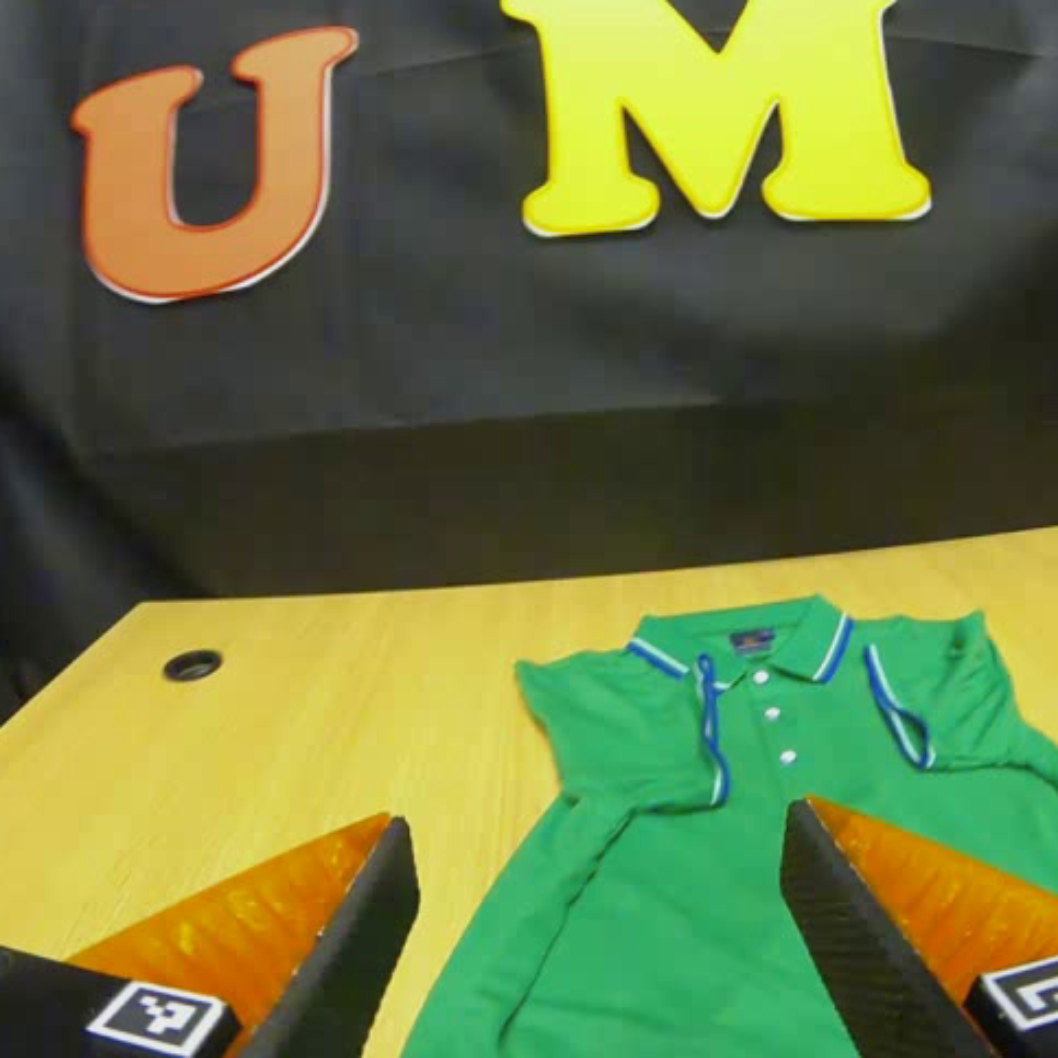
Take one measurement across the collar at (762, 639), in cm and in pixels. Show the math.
Real span ≈ 17.3 cm
Edges: (629, 639), (848, 639)
Apparent span = 848 - 629 = 219 px
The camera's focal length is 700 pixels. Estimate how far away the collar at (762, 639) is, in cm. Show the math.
Depth = focal length * real span / apparent span = 700 * 17.3 / 219 = 55.3 cm
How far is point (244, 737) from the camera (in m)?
0.451
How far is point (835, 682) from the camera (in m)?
0.469
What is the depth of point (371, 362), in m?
0.554
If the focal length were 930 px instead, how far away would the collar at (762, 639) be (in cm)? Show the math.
Depth = focal length * real span / apparent span = 930 * 17.3 / 219 = 73.5 cm
